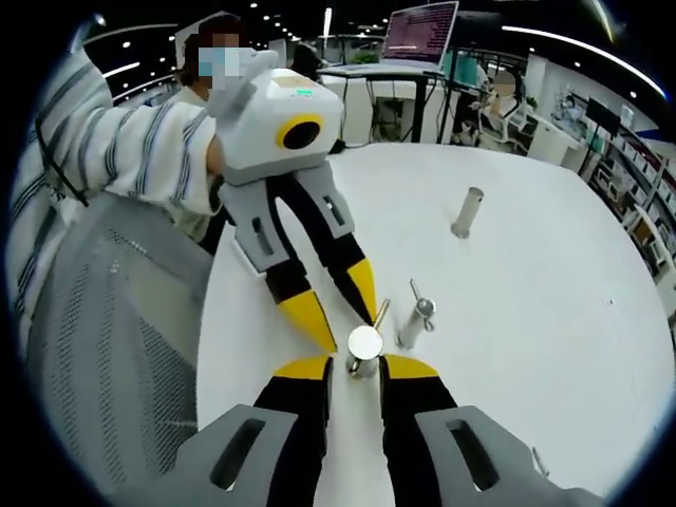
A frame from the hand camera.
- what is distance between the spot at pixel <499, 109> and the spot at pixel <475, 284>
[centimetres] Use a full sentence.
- The direct distance between the spot at pixel <499, 109> and the spot at pixel <475, 284> works out to 229.9 centimetres.
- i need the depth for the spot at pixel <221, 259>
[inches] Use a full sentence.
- In camera coordinates, the spot at pixel <221, 259> has a depth of 9.3 inches.
